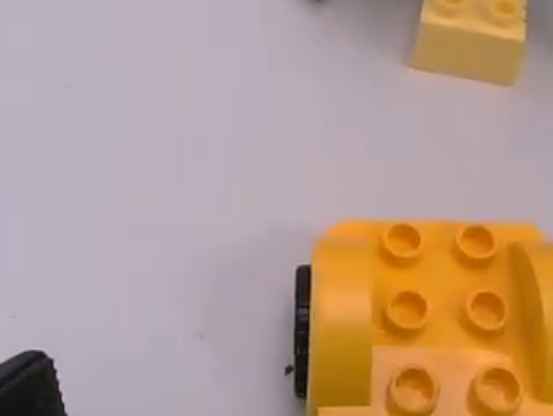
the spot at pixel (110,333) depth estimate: 163mm
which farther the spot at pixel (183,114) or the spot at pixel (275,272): the spot at pixel (183,114)
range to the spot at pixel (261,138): 194mm
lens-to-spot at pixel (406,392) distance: 128mm
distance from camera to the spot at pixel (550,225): 175mm
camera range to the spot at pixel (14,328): 164mm
